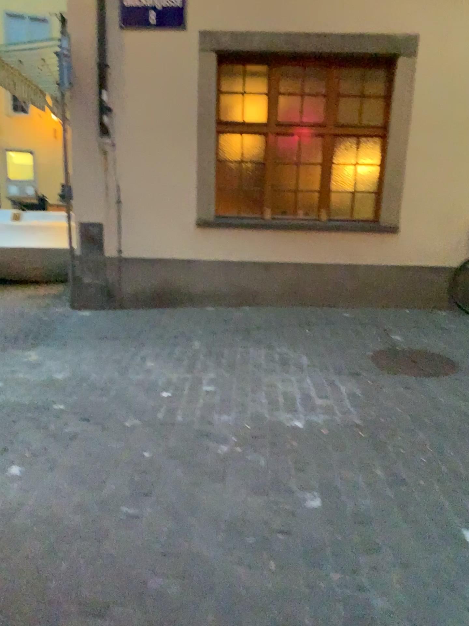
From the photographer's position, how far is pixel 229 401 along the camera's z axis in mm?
3641

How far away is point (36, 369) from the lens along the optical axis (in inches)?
171

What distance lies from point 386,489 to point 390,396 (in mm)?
1345

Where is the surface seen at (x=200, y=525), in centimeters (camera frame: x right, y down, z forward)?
(-14, 92, 218)

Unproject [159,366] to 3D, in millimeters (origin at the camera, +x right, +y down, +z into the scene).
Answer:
(-640, 519, 4453)

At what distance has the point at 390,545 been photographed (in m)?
2.07

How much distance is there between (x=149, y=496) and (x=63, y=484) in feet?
1.46

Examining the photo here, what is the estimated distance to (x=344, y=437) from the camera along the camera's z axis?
306cm

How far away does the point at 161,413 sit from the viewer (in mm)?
3408

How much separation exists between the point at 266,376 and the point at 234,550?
2201 millimetres

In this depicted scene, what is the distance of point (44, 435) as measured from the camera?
3.09m

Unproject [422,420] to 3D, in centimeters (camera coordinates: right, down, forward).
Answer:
(121, 73, 332)

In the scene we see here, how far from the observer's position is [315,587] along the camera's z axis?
1849 mm

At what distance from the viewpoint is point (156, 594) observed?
1817 millimetres

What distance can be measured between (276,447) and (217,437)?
1.16 ft

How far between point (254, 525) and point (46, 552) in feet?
2.72

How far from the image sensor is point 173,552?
2.02 meters
